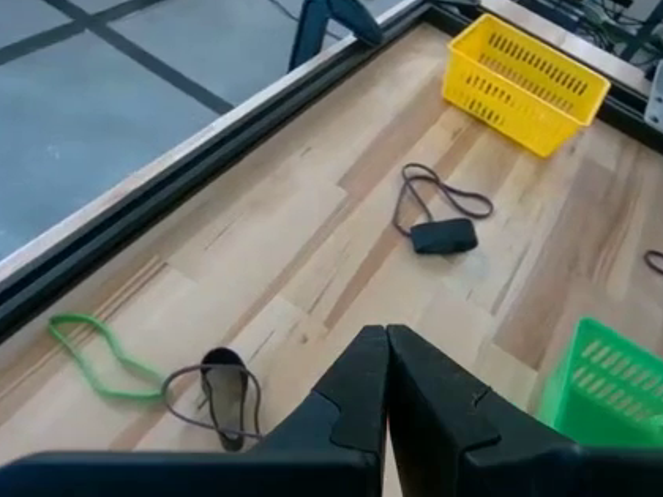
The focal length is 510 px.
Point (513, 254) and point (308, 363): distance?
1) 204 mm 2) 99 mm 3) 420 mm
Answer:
1
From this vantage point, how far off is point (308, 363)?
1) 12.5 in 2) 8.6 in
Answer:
1
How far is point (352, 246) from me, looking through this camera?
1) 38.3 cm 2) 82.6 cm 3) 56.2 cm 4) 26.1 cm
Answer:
1
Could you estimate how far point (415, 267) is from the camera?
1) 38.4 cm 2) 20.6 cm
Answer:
1
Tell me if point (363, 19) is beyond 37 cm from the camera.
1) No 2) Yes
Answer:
2
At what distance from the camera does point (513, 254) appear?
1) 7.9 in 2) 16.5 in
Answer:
2
